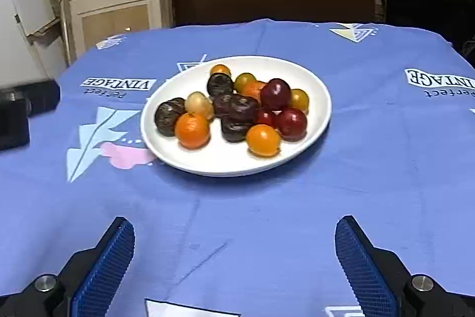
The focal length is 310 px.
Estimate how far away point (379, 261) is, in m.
0.085
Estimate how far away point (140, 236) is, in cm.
31.0
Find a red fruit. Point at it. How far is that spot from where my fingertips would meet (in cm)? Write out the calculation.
Where the fingertips would meet: pixel (238, 224), depth ≈ 12.9 cm
Red fruit: pixel (292, 123), depth ≈ 36.2 cm
Forward = object depth − fingertip depth = 36.2 − 12.9 = 23.3 cm
Right of the fingertips ≈ 6.5 cm
Down from the fingertips ≈ -5.4 cm
Straight-line distance = √(forward² + right² + down²) = √(23.3² + 6.5² + (-5.4)²) = 24.8 cm
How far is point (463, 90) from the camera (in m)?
0.401
